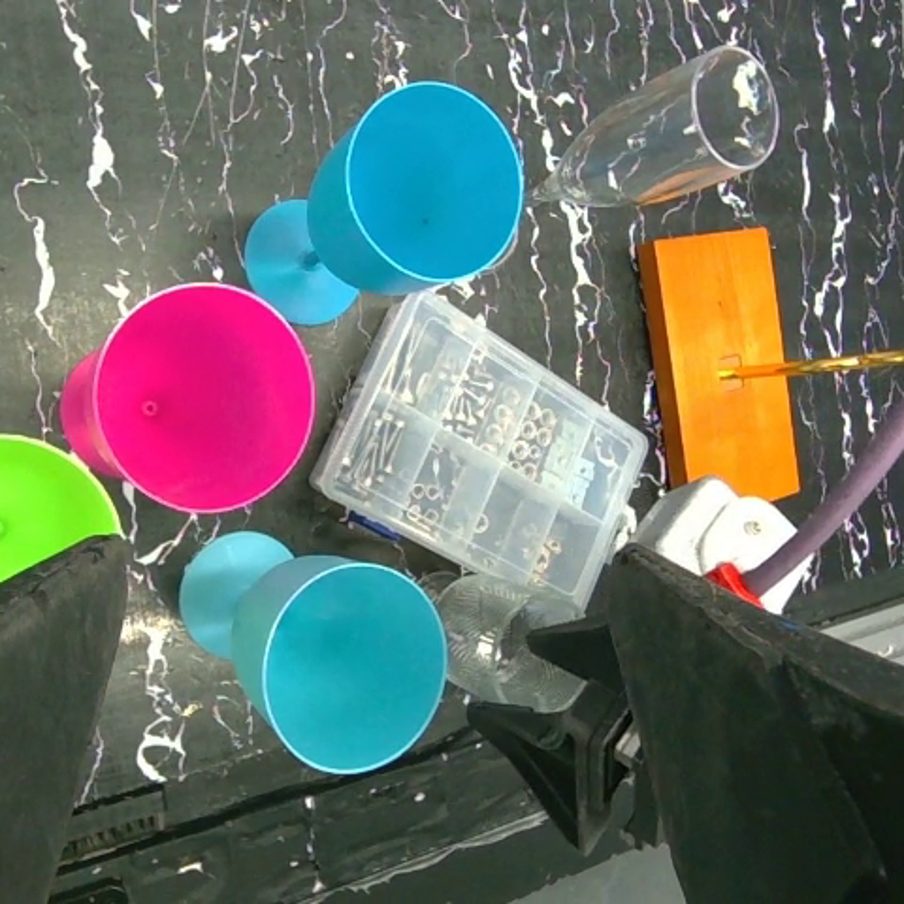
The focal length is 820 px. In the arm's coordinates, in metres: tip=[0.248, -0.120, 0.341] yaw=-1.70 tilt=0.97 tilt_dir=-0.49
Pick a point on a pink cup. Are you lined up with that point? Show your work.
Pink cup: pixel (204, 396)
Where the gripper would land, going straight down: (167, 510)
Offset right in the picture ≈ 0.033 m
Offset up in the picture ≈ 0.048 m
Picture right, in the arm's axes = (cos(yaw), sin(yaw)) = (cos(-1.70), sin(-1.70)) = (-0.129, -0.992)
Picture up, in the arm's axes = (-sin(yaw), cos(yaw)) = (0.992, -0.129)
Move = offset right * picture right + offset up * picture up = 0.033 * (-0.129, -0.992) + 0.048 * (0.992, -0.129) = (0.043, -0.039) m
New position = tip + move = (0.248, -0.120) + (0.043, -0.039) = (0.291, -0.159) m
Length of the move = sqrt(0.043^2 + (-0.039)^2) = 0.058 m
Lined up (within 0.02 m)? 0.058 >= 0.02, so no
